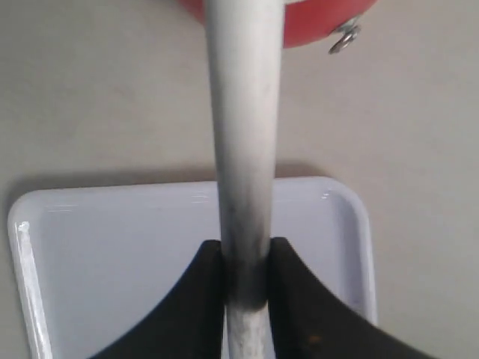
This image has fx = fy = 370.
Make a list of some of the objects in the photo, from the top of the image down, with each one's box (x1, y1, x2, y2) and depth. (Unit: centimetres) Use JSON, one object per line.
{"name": "red round object", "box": [179, 0, 376, 47], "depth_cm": 16.6}
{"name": "white plastic tray", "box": [8, 177, 376, 359], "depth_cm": 28.2}

